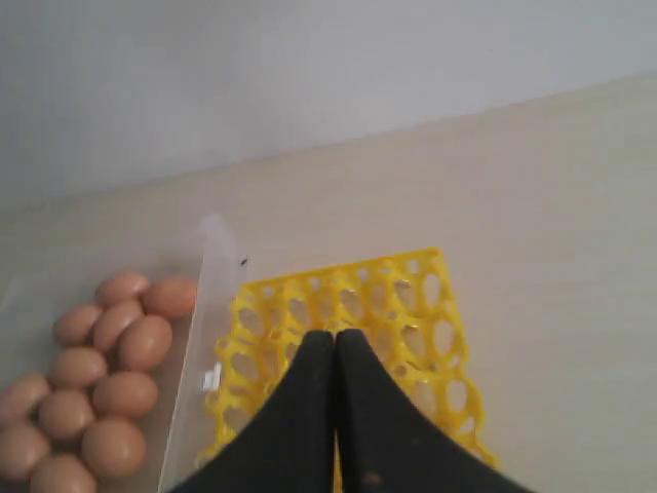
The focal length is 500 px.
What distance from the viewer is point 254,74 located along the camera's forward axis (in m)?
0.59

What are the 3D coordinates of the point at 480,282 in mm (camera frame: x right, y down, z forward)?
(136, 50, 448)

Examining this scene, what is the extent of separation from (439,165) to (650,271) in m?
0.23

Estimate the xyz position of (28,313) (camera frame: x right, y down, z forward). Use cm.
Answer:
(-33.9, 10.0, 57.9)

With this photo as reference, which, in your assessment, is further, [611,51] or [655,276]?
[611,51]

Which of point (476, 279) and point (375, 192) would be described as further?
point (375, 192)

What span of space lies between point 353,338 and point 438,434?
0.04 metres

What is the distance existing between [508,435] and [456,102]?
39.5 cm

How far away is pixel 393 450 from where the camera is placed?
0.07m

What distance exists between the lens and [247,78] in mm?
595

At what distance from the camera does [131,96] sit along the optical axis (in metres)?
0.62

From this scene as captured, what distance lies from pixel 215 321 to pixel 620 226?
0.38 meters

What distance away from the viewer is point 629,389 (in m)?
0.36

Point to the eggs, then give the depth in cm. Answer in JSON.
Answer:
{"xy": [123, 394], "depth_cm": 41.5}

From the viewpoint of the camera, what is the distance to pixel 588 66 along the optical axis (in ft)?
1.90

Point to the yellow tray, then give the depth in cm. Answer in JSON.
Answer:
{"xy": [421, 299], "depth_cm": 41.9}

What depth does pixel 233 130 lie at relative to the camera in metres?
0.65

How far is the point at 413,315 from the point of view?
0.41m

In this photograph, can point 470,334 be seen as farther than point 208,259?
No
